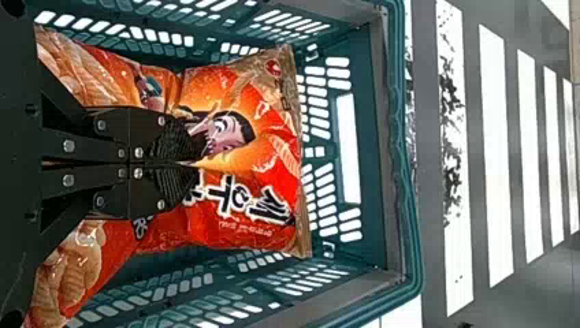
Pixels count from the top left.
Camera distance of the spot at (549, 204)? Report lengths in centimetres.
357
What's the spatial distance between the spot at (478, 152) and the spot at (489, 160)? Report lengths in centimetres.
23
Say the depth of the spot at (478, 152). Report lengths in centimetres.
240
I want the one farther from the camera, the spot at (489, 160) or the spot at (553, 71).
spot at (553, 71)
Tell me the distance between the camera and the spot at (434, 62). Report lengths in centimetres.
203
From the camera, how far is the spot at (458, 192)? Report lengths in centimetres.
218
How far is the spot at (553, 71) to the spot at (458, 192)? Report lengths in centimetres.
309
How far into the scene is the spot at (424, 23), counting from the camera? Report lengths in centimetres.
198
